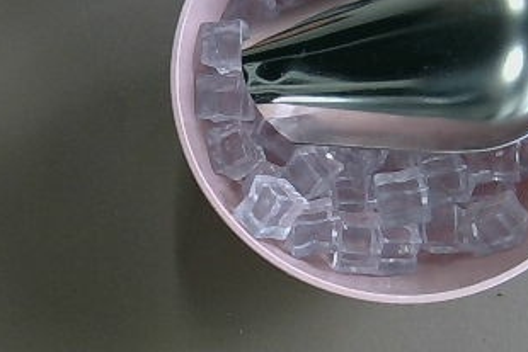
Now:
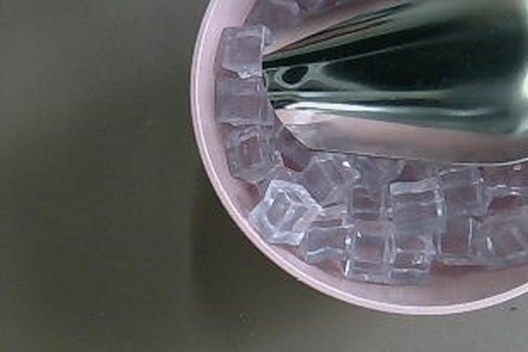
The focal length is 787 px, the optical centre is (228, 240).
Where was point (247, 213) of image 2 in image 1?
[232, 209]
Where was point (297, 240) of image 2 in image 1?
[283, 235]
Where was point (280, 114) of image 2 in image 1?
[261, 109]
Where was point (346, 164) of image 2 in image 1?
[329, 156]
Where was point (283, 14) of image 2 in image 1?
[259, 8]
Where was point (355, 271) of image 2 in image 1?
[342, 263]
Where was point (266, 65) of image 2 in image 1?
[246, 60]
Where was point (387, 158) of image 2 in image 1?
[370, 149]
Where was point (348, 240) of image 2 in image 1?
[334, 233]
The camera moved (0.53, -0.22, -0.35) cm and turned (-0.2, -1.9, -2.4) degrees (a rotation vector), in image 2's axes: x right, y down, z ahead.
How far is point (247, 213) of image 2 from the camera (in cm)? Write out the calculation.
Same point in image 1: (232, 209)
Lens distortion: small
With the camera's turn undone = (232, 209) rotated by (0.2, 1.9, 2.4) degrees = (259, 207)
Parallax in x = 259 − 247 = 12 px
Pixels from centre = 259 − 228 = 31 px
Depth = (focal length × move right − pixels from centre × move ahead) ÷ parallax = (787 × 0.53 − 31 × (-0.35)) ÷ 12 = (417.11 − (-10.85)) ÷ 12 = 427.96 ÷ 12 = 35.7 cm
